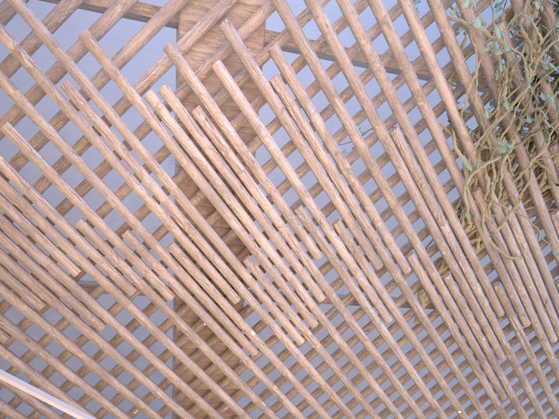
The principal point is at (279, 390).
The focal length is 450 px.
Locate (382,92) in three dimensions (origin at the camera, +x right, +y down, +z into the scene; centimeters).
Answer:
(32, -94, 141)

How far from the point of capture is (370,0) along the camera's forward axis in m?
1.29

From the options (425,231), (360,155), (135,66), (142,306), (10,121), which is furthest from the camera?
(142,306)

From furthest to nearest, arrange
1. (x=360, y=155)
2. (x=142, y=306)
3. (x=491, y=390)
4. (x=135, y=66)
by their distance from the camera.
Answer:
(x=142, y=306)
(x=135, y=66)
(x=491, y=390)
(x=360, y=155)

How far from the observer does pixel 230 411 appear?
1838 mm

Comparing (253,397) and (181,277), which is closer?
(181,277)

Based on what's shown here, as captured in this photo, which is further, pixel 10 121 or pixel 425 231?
pixel 425 231

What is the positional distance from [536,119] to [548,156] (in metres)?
0.17

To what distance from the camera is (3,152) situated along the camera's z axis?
254 cm

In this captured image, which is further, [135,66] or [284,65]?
[135,66]

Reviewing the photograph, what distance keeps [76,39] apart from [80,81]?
1.66 metres

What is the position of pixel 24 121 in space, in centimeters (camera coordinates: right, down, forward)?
(-142, -149, 249)

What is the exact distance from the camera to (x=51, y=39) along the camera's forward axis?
114 cm

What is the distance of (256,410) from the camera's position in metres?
3.47

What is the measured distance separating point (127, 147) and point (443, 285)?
120cm

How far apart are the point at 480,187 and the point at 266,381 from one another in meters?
1.05

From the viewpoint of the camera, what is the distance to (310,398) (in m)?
1.80

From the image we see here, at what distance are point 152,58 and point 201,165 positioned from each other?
165 centimetres

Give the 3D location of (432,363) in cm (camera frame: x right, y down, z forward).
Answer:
(64, -11, 189)

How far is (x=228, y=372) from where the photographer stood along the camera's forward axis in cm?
166

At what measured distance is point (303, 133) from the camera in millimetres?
1391

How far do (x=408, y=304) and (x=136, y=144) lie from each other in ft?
3.78

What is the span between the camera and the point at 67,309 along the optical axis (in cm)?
143
